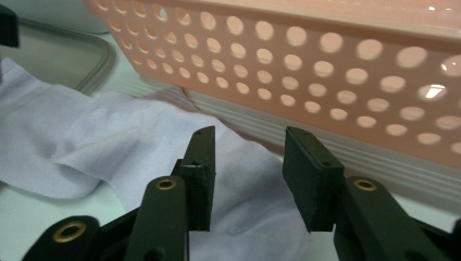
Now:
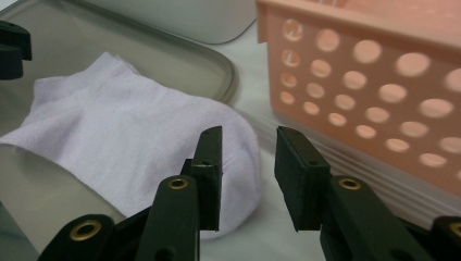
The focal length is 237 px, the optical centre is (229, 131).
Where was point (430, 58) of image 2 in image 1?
[159, 5]
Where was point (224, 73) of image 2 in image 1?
[102, 53]
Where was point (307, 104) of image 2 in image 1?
[146, 61]
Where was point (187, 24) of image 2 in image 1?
[69, 17]
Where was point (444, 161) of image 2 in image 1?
[224, 81]
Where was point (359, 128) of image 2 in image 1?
[179, 72]
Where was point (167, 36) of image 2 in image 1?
[59, 31]
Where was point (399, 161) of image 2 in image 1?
[212, 91]
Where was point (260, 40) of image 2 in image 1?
[88, 14]
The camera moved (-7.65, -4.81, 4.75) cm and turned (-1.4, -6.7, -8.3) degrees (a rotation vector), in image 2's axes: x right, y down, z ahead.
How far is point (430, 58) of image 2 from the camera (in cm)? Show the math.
Same point in image 1: (159, 5)
Lens distortion: small
Corrected for the turn = (159, 5) rotated by (1.4, 6.7, 8.3) degrees = (206, -6)
Parallax in x = 206 - 430 = -224 px
Pixels from centre = 206 - 229 = -23 px
Depth = (focal length * move right - pixels from centre * move ahead) / parallax = (237 * (-7.65) - (-23) * 4.75) / (-224) = (-1813.05 - (-109.25)) / (-224) = -1703.8 / (-224) = 7.6 cm
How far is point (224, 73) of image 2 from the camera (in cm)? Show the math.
Same point in image 1: (102, 53)
Lens distortion: small
Corrected for the turn = (102, 53) rotated by (1.4, 6.7, 8.3) degrees = (147, 36)
Parallax in x = 147 - 224 = -77 px
Pixels from centre = 147 - 229 = -82 px
Depth = (focal length * move right - pixels from centre * move ahead) / parallax = (237 * (-7.65) - (-82) * 4.75) / (-77) = (-1813.05 - (-389.5)) / (-77) = -1423.55 / (-77) = 18.5 cm
